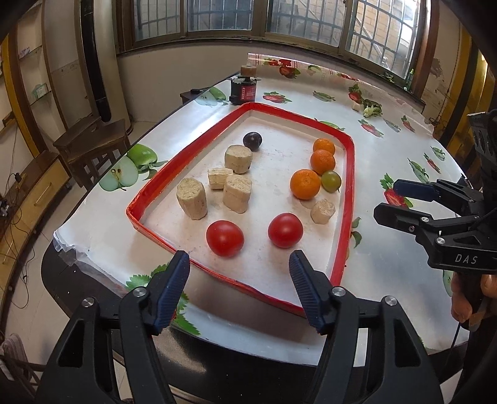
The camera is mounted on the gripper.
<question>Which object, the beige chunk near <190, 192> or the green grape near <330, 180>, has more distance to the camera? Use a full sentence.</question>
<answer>Looking at the beige chunk near <190, 192> and the green grape near <330, 180>, the one further back is the green grape.</answer>
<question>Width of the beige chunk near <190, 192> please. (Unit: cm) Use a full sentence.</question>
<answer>The width across the beige chunk near <190, 192> works out to 2.6 cm.</answer>
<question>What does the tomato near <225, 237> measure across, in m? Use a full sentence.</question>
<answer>The tomato near <225, 237> is approximately 0.034 m in width.</answer>
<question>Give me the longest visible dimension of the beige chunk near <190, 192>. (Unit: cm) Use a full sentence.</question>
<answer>The physical length of the beige chunk near <190, 192> comes to roughly 4.2 cm.</answer>
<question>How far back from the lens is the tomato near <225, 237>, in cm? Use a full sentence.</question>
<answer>The distance between the lens and the tomato near <225, 237> is 15.6 cm.</answer>
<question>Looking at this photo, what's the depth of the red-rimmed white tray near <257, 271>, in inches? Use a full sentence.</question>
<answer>The z-distance from the camera to the red-rimmed white tray near <257, 271> is 6.5 in.</answer>
